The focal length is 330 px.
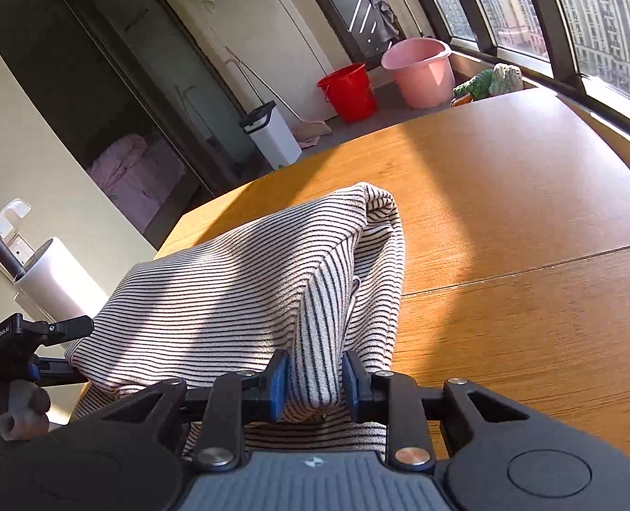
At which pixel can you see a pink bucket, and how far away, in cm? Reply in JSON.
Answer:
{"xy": [418, 70], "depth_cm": 153.2}

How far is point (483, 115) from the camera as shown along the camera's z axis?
12.04 inches

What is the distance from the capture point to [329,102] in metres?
2.18

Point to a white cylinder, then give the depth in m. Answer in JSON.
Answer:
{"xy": [50, 276], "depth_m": 0.376}

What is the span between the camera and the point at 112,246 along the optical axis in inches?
31.91

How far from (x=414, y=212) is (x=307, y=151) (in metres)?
1.89

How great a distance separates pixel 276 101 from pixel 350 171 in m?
1.99

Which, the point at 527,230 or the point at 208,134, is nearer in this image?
the point at 527,230

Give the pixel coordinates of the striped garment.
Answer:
[229,290]

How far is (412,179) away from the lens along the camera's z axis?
11.30 inches

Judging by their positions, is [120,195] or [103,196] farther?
[120,195]

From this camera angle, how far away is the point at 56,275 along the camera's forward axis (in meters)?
0.39

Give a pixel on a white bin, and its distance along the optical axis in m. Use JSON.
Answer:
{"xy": [274, 133], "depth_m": 1.863}

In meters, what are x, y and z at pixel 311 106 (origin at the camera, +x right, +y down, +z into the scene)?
(-0.026, -1.041, 2.166)

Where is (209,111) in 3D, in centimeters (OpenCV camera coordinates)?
(-71.7, -99.2, 204.9)

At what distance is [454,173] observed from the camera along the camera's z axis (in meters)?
0.26

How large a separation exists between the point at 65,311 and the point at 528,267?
56.5cm

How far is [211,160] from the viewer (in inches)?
63.17

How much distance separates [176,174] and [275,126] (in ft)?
2.80

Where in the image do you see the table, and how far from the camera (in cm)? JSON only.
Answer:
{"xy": [512, 191], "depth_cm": 21.3}

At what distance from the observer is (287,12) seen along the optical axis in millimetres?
1799

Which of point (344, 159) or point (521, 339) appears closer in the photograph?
point (521, 339)

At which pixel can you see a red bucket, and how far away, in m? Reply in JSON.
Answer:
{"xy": [348, 91], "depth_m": 1.881}
